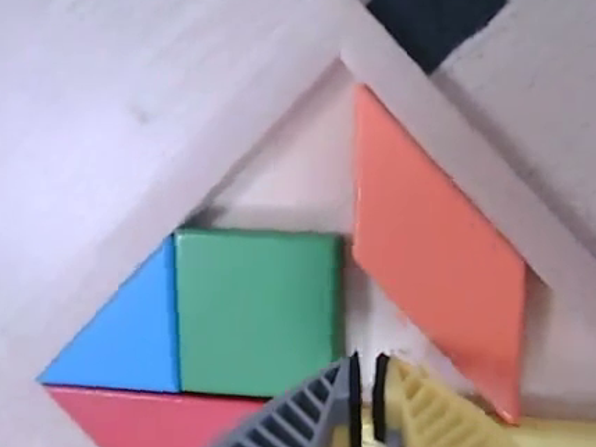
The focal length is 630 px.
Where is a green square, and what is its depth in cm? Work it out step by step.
Pixel: (260, 303)
Opposite edges: (178, 313), (341, 313)
Span in the image = 341 − 178 = 163 px
Actual span ≈ 3.6 cm
Depth = focal length × actual span / span in the image = 630 × 3.6 / 163 = 13.9 cm
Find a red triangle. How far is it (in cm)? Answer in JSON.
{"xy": [152, 435], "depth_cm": 14.3}
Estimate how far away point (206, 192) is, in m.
0.14
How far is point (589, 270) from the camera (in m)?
0.13
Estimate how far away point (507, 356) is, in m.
0.13
